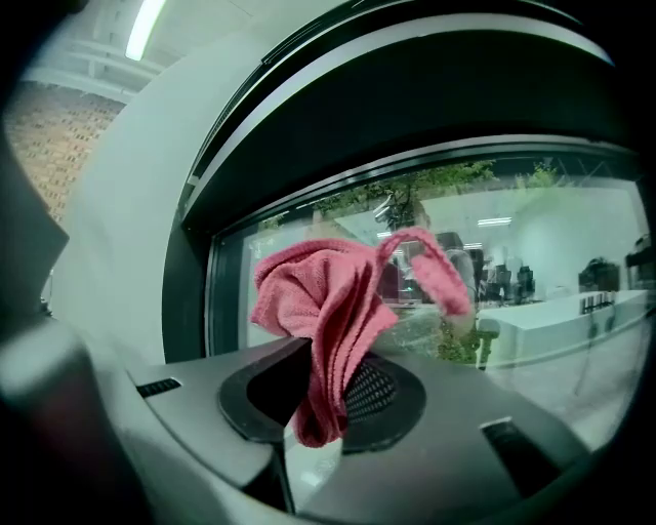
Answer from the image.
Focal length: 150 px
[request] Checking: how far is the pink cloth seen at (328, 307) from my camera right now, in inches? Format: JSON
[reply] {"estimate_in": 3.7}
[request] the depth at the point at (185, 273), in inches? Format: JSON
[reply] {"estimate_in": 10.5}
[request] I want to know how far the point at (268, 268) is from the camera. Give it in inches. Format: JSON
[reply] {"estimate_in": 4.3}
